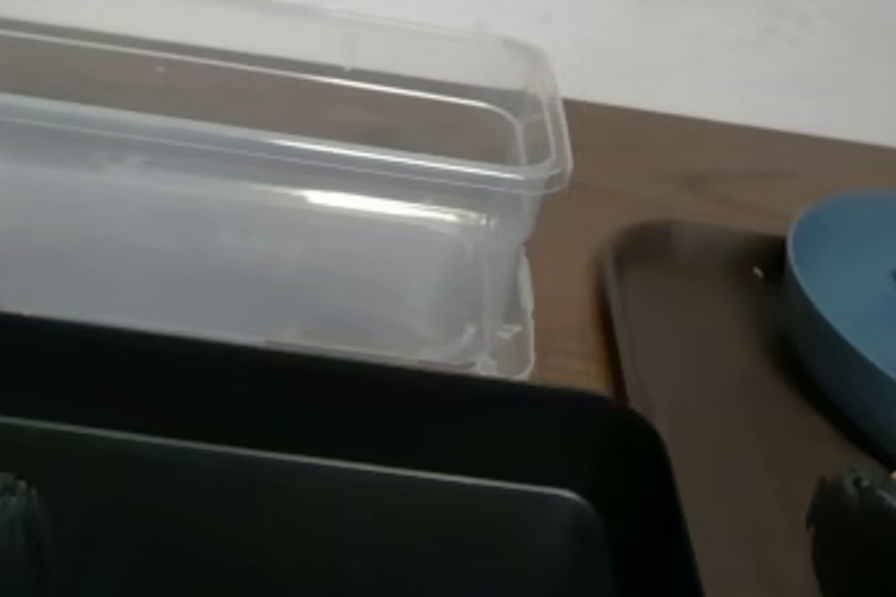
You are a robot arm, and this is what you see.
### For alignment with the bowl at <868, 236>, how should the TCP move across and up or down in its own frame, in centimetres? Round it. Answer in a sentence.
The in-plane displacement from the gripper axis to the bowl at <868, 236> amounts to 23 cm to the right and 13 cm down.

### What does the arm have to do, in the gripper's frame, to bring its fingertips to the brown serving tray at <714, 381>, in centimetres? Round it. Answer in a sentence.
Shift 13 cm to the right, 16 cm down and 23 cm forward.

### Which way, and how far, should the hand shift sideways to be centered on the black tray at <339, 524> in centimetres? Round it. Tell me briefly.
Estimate: 3 cm to the left.

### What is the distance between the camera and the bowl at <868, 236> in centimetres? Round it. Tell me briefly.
Around 44 cm.

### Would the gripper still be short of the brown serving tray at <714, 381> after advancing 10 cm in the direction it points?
Yes

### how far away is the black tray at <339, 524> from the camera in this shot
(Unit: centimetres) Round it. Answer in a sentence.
It's roughly 29 cm from the lens.

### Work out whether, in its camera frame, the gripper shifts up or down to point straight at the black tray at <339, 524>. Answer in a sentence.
I'd say down.

